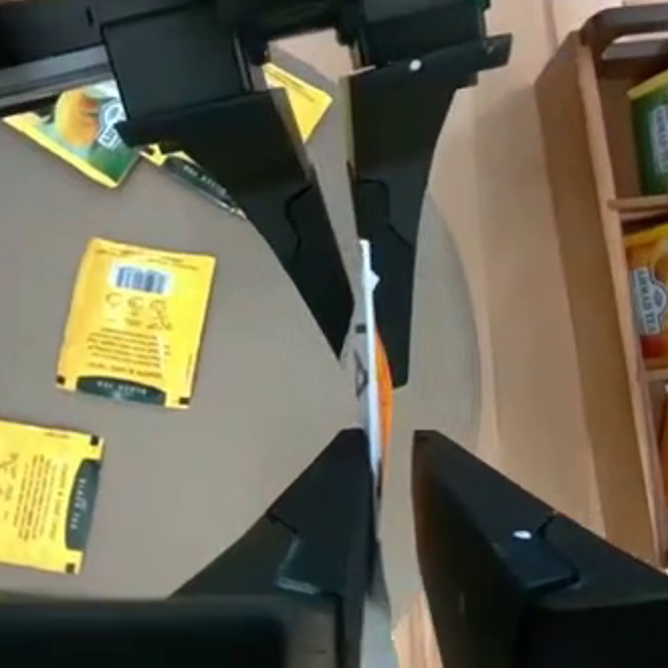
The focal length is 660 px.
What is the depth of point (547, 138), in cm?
33.7
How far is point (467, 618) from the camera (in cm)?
8.1
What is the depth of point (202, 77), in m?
0.119
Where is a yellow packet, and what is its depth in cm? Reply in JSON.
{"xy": [17, 471], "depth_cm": 30.9}
